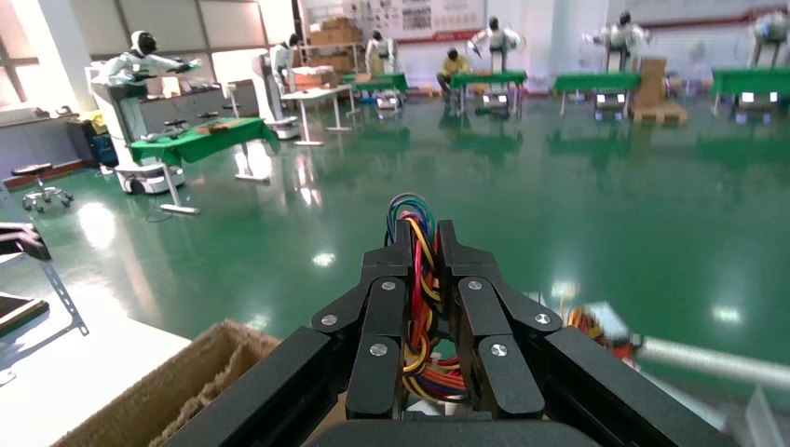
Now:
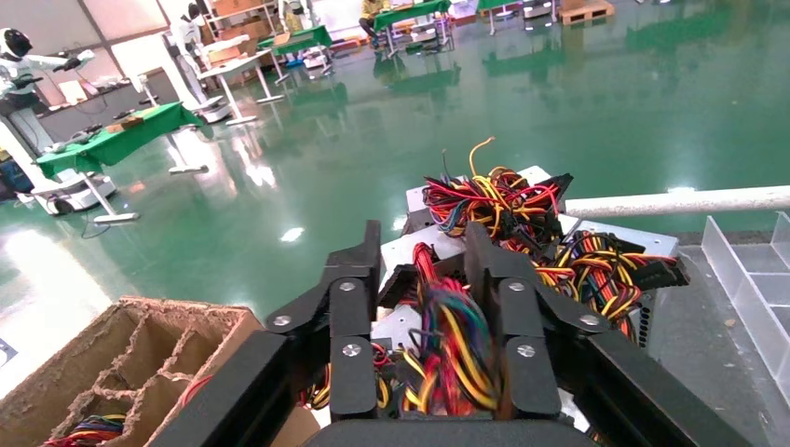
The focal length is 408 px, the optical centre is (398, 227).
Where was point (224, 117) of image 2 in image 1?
[294, 137]
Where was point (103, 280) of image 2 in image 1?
[150, 267]
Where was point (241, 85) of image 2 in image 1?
[315, 109]
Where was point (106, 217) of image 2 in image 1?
[171, 206]
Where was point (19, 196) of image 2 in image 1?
[101, 167]
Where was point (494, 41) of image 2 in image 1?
[561, 120]
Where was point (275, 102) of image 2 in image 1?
[342, 133]
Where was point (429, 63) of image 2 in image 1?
[494, 127]
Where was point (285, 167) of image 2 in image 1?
[336, 193]
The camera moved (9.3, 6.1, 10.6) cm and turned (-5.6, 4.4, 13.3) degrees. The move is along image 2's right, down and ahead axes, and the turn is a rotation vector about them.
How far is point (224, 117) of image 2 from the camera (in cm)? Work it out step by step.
In image 1: (294, 137)
Lens distortion: small
Without the rotation = (294, 137) rotated by (5.6, -4.4, -13.3) degrees = (233, 123)
Parallax in x = 233 - 224 = 9 px, too small to triangulate
Estimated depth ≈ 631.2 cm
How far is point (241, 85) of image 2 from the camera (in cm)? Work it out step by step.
In image 1: (315, 109)
Lens distortion: small
Without the rotation = (315, 109) rotated by (5.6, -4.4, -13.3) degrees = (248, 89)
Parallax in x = 248 - 241 = 7 px, too small to triangulate
Estimated depth ≈ 791.2 cm
